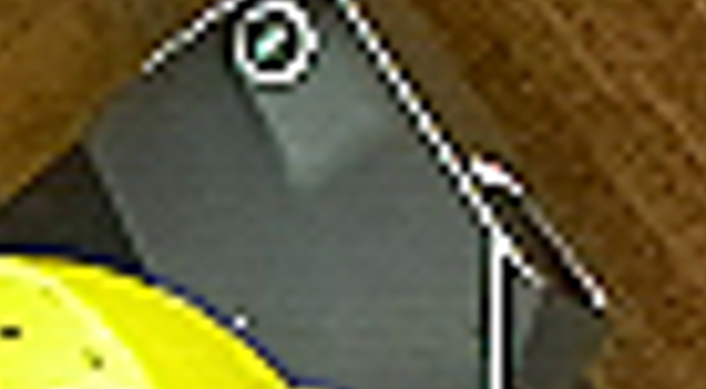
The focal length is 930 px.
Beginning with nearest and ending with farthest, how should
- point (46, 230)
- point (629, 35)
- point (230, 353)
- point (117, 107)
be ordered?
1. point (230, 353)
2. point (117, 107)
3. point (46, 230)
4. point (629, 35)

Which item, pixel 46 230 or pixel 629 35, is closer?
pixel 46 230

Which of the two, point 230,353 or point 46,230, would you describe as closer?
point 230,353

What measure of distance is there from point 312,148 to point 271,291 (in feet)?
0.32

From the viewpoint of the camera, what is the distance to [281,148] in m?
0.62

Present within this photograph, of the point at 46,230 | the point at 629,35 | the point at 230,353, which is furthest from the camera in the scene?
the point at 629,35

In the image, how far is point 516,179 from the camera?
66.5 centimetres

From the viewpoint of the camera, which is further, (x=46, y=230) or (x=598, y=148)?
(x=598, y=148)

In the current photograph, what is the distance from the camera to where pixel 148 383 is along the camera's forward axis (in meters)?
0.14

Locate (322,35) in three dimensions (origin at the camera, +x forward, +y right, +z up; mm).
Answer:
(616, -22, 104)

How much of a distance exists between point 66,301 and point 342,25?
1.552 ft

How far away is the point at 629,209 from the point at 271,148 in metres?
0.35

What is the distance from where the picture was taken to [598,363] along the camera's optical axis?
0.83 m

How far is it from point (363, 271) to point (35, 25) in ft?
1.99

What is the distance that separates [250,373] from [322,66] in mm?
472

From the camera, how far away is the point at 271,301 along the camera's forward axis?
2.011 feet

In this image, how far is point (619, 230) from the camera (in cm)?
82.6

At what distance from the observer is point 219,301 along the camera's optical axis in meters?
0.63

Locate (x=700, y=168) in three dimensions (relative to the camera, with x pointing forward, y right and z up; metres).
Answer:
(0.809, 0.275, 0.019)

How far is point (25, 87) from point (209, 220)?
0.49 meters

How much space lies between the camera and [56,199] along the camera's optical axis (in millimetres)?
740

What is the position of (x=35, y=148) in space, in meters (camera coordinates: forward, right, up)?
(1.014, -0.360, 0.054)

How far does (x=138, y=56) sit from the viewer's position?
0.97m
